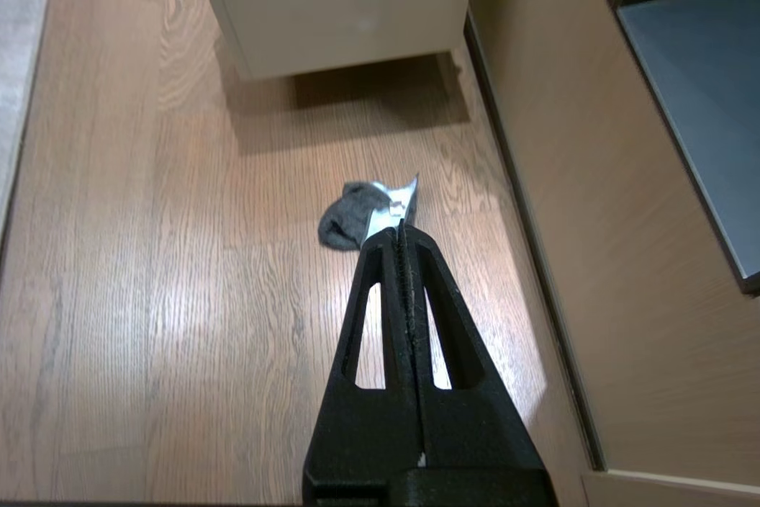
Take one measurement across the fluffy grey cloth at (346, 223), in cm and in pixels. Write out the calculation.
Real size ≈ 12.0 cm
Edges: (331, 247), (372, 185)
Size in the image = √((372 - 331)² + (247 - 185)²) = 74 px
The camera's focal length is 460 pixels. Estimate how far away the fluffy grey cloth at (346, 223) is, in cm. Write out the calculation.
Distance from the camera = focal length × real size / size in the image = 460 × 12.0 / 74 = 74.6 cm
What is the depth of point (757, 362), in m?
0.32
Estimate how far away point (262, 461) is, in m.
0.64
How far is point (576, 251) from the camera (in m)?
0.58
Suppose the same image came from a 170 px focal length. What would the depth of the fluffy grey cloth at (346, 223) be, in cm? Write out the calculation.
Distance from the camera = focal length × real size / size in the image = 170 × 12.0 / 74 = 27.6 cm
